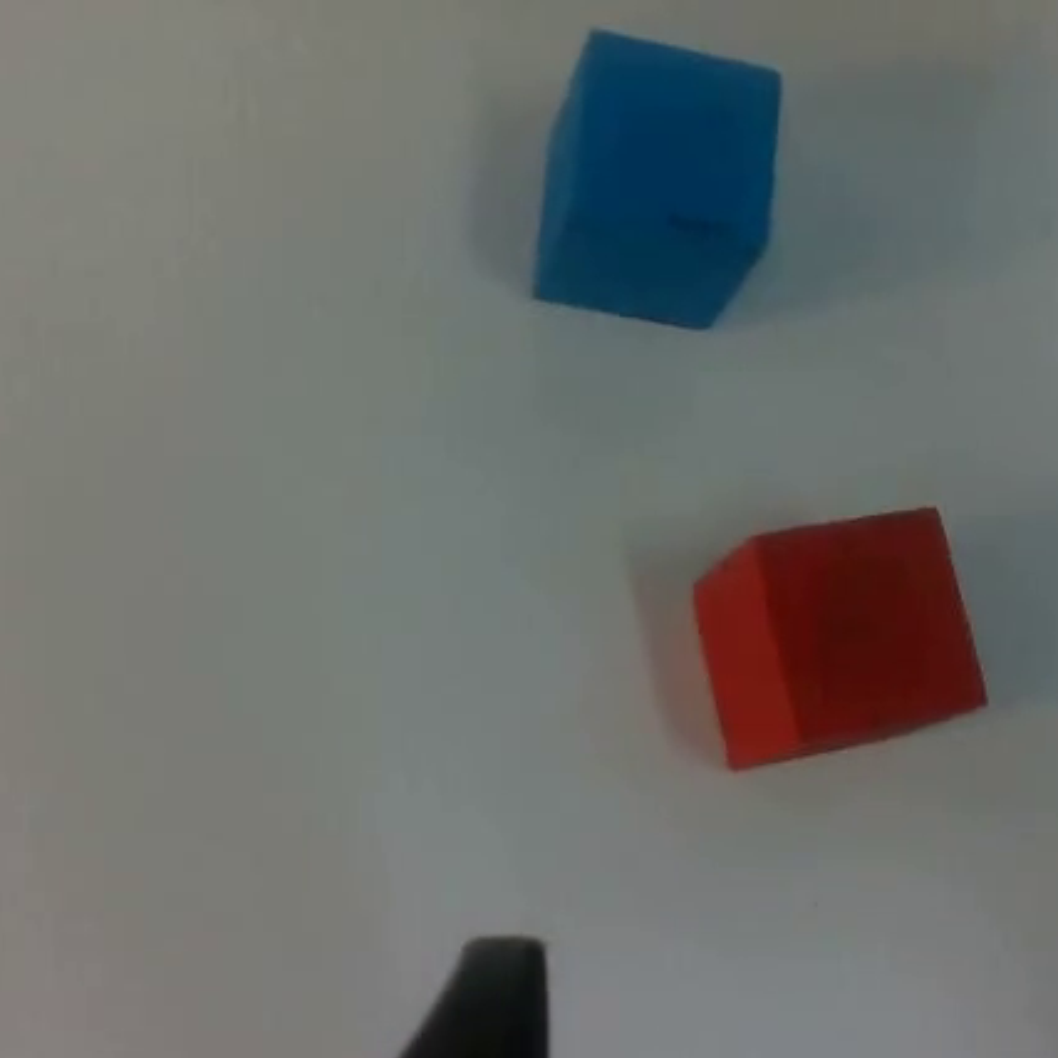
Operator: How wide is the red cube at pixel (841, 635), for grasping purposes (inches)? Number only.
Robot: 2.6
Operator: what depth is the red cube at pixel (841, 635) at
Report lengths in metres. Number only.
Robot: 0.342
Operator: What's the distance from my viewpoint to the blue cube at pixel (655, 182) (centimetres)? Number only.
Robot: 35.9
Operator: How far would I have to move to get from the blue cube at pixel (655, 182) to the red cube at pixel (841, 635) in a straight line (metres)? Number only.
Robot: 0.115
